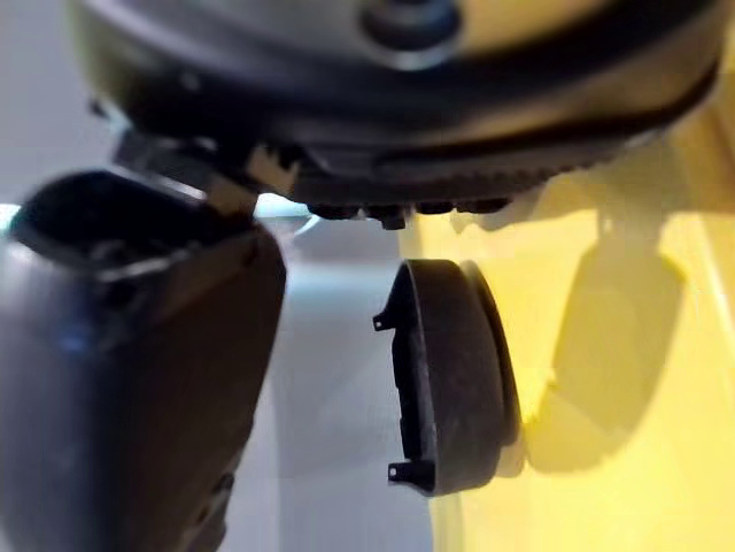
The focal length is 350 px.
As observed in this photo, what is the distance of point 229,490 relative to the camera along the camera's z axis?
79 mm

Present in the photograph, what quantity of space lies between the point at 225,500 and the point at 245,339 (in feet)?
0.137

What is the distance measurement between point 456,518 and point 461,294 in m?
0.162

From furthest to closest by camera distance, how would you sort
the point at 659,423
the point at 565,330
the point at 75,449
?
the point at 565,330, the point at 659,423, the point at 75,449

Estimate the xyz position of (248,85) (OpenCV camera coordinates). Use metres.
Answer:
(-0.017, -0.026, 0.046)

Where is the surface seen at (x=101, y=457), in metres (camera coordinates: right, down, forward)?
(-0.038, 0.024, 0.048)

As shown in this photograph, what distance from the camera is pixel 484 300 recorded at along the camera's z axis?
167 mm

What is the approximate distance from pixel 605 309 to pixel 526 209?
0.050 meters

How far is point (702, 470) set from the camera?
80 millimetres

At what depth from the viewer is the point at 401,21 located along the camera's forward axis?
41 mm

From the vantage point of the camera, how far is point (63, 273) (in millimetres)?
40

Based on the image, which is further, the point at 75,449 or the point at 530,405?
the point at 530,405

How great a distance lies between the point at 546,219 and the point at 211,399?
12.1cm

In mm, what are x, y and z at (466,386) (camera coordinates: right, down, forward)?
(42, 48, 162)

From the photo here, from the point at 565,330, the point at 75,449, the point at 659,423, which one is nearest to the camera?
the point at 75,449

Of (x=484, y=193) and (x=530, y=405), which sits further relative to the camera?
(x=530, y=405)

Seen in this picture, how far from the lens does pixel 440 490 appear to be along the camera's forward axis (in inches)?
6.30

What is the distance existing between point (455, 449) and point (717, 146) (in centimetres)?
14.1

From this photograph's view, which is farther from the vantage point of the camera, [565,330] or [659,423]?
[565,330]

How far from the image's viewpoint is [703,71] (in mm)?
49

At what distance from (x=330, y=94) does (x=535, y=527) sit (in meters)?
0.179

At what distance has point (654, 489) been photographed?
0.091m

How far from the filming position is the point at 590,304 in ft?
0.364
